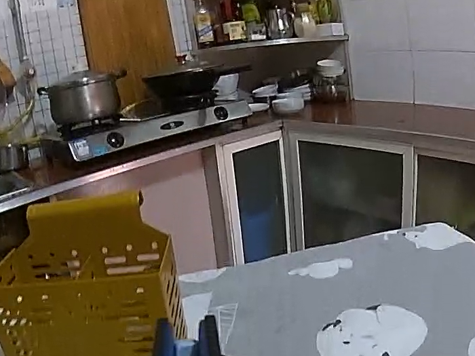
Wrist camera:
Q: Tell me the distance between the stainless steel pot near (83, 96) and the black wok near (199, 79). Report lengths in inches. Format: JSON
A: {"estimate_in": 17.1}
